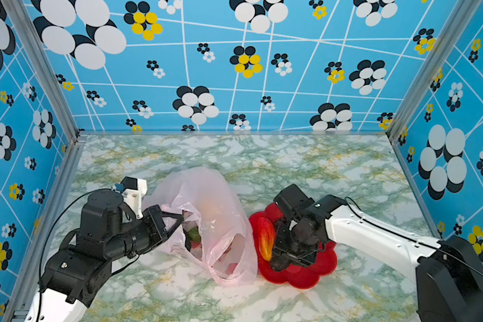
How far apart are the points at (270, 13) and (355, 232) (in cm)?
65.5
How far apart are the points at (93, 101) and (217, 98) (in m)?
0.433
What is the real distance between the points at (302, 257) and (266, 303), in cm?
17.6
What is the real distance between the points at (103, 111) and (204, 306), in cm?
74.3
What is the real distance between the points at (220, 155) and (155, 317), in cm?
55.9
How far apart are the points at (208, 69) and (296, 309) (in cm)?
74.3
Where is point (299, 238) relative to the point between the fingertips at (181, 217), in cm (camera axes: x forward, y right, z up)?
2.0, 25.6, -5.0
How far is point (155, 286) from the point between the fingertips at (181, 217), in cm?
28.3
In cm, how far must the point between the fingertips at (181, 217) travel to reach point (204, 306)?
28.9
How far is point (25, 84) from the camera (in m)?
0.978
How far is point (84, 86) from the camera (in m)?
1.120
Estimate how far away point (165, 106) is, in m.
1.192
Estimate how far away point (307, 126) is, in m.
1.247
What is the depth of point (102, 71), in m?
1.074
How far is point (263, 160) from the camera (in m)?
1.151
